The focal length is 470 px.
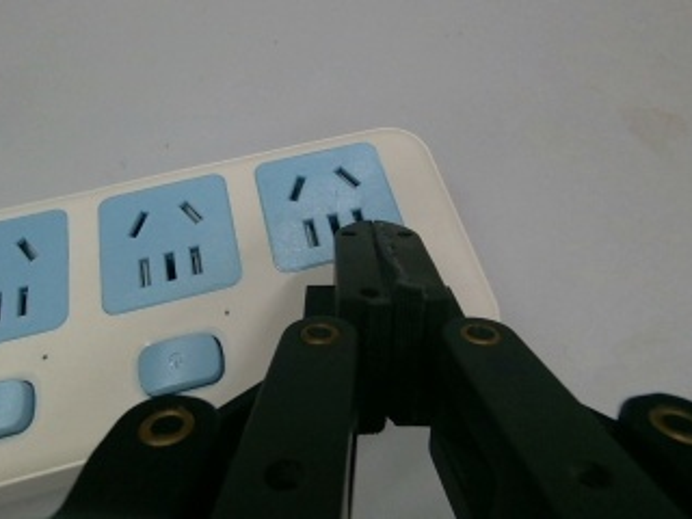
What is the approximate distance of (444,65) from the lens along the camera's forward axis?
0.187m

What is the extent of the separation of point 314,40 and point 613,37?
12.3 centimetres

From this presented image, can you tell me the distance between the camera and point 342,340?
0.232 ft

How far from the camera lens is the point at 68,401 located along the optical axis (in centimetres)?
10.1

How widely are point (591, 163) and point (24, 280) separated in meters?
0.177

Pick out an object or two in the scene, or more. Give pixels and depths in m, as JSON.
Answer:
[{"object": "power strip", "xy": [152, 312], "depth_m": 0.110}]

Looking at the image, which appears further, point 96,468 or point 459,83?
point 459,83

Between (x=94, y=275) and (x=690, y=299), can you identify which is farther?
(x=690, y=299)

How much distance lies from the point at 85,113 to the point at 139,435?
6.35 inches

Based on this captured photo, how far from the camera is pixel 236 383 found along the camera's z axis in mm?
103

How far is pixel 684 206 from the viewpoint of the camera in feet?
0.515

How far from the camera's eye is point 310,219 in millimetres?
121

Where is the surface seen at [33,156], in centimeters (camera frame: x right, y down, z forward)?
(-11.4, -3.7, 16.8)

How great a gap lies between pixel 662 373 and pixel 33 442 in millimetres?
159

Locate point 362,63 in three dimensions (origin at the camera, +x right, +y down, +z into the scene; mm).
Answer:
(6, -78, 187)

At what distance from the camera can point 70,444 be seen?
0.320 feet

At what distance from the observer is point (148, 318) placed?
0.109m

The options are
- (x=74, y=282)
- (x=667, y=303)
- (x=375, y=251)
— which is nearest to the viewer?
(x=375, y=251)
